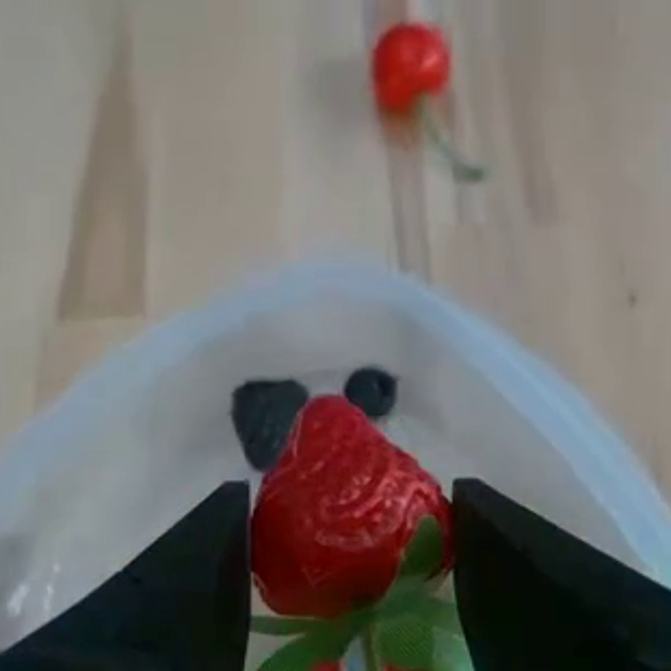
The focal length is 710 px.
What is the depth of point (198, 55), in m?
0.258
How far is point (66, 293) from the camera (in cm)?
24.3
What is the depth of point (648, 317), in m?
0.204
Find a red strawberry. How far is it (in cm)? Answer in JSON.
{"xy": [349, 494], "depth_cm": 10.1}
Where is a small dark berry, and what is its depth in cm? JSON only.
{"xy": [267, 401], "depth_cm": 19.5}
